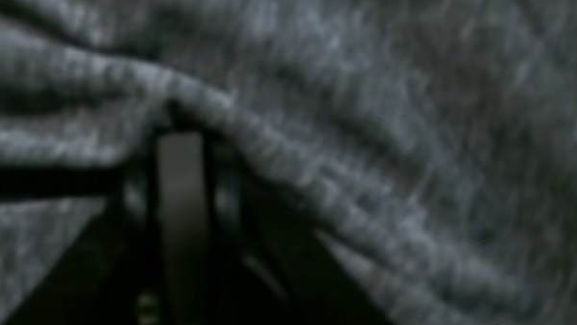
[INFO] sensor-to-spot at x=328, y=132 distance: 11.1 cm
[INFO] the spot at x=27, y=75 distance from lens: 9.9 cm
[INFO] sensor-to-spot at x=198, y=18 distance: 10.9 cm
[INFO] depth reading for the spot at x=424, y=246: 10.9 cm
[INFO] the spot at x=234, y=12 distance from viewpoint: 11.0 cm
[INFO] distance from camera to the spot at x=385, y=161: 11.3 cm
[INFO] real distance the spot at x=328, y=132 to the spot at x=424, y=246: 2.9 cm
